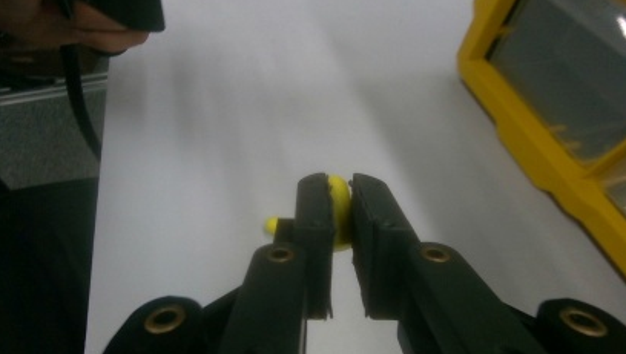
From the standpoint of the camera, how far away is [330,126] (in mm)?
253

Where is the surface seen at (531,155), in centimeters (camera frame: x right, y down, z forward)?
(14.9, -1.5, 22.7)

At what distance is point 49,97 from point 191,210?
51.49 inches

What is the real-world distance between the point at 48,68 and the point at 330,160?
53.82 inches

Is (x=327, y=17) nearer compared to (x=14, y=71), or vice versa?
(x=327, y=17)

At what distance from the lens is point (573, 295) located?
0.190 metres

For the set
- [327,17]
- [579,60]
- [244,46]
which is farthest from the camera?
[327,17]

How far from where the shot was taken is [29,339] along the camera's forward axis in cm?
20.3

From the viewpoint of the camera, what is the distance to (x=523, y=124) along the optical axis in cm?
23.1

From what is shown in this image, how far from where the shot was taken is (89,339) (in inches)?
6.55

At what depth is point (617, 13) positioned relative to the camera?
0.552ft

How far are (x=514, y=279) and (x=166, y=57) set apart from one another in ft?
1.019

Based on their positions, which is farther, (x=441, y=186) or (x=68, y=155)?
(x=68, y=155)

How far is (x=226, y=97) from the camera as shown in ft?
0.871

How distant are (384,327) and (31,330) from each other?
0.715ft

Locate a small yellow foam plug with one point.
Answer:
(338, 204)

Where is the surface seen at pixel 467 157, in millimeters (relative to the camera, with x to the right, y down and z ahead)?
(112, -14, 243)

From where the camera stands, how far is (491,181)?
0.232 m
